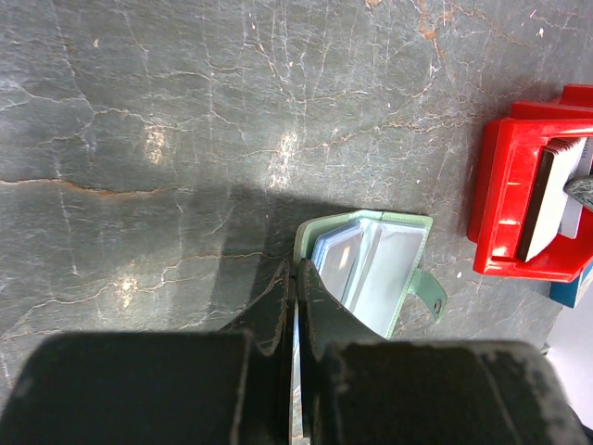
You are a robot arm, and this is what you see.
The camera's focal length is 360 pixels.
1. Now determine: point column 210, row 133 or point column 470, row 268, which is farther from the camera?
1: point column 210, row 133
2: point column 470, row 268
2
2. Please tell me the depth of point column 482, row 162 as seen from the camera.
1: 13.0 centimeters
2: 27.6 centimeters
2
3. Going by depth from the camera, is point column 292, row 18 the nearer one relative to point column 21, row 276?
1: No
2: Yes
1
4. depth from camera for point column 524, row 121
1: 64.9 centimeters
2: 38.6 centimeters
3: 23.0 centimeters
3
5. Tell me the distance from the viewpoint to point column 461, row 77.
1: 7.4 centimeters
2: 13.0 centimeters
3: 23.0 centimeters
3
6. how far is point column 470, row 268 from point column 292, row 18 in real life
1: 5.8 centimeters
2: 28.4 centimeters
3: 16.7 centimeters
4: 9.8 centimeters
2
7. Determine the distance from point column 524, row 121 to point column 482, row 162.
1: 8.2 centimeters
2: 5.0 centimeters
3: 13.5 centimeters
2
